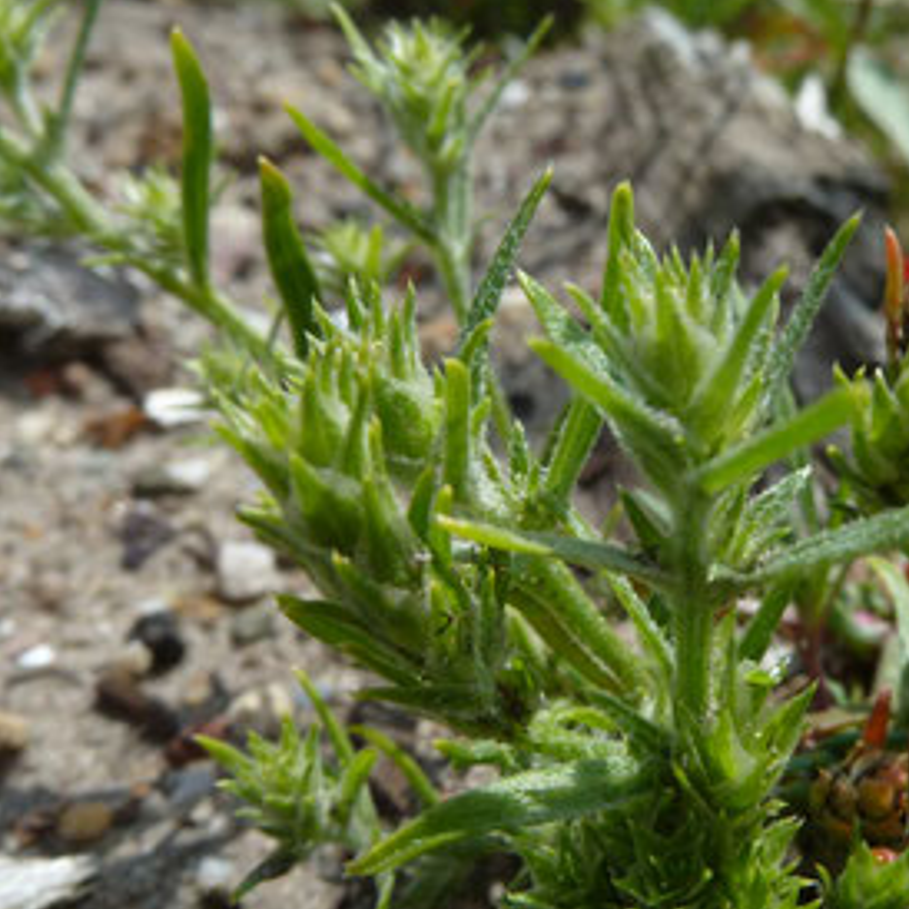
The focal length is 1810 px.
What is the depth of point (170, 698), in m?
0.169
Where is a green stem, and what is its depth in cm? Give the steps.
Pixel: (691, 612)
Endpoints: (691, 482), (691, 728)
Span in pixels = 728 − 482 = 246 px
Real span ≈ 1.5 cm
Depth = focal length × real span ÷ span in pixels = 1810 × 1.5 ÷ 246 = 11.0 cm
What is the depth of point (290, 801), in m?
0.130
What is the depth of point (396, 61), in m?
0.147
